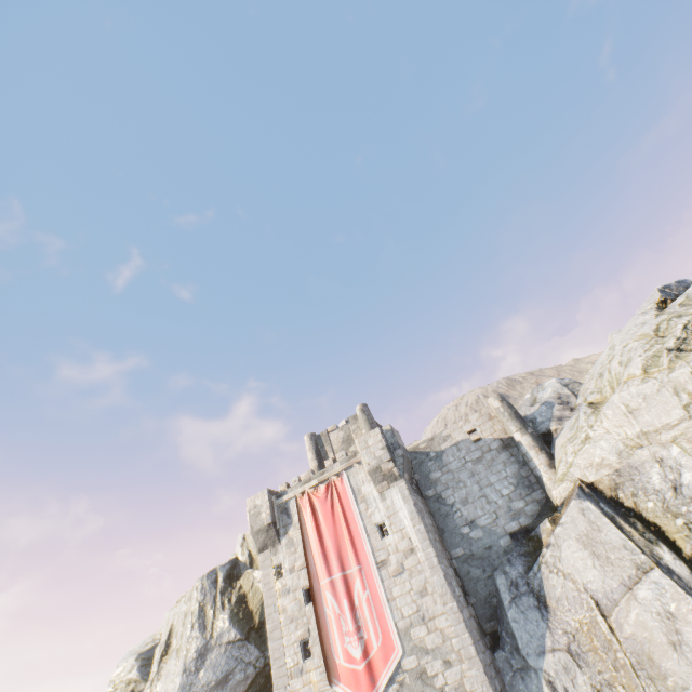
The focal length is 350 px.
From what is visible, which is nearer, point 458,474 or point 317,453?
point 458,474

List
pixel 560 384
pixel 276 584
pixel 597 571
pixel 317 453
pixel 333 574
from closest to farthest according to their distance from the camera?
1. pixel 597 571
2. pixel 333 574
3. pixel 276 584
4. pixel 560 384
5. pixel 317 453

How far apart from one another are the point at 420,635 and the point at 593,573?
6972mm

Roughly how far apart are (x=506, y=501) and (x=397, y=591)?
22.7ft

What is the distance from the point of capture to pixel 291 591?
16.9m

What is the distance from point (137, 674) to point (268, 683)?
11042mm

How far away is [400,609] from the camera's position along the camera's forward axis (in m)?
14.5

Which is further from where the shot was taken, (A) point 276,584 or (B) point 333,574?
(A) point 276,584

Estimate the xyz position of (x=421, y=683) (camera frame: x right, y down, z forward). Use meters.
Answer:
(2.83, 12.73, 13.04)

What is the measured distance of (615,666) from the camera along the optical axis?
11047 mm

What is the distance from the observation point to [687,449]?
12367 millimetres

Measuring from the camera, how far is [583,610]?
41.1 feet

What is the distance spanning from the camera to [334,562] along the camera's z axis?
1645cm

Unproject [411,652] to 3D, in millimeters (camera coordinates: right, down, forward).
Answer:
(2579, 12085, 13641)

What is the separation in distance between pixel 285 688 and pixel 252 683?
3129 mm

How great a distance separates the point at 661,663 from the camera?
10164 millimetres

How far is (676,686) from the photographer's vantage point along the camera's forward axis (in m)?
9.74

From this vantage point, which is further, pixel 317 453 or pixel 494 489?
pixel 317 453

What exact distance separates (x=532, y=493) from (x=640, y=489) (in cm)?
473

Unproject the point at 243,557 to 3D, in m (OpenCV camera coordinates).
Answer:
(-6.89, 14.25, 23.33)

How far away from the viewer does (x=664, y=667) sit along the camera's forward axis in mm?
10078

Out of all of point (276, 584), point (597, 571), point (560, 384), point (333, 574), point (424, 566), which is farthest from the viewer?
point (560, 384)

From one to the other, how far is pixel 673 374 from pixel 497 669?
13.4m
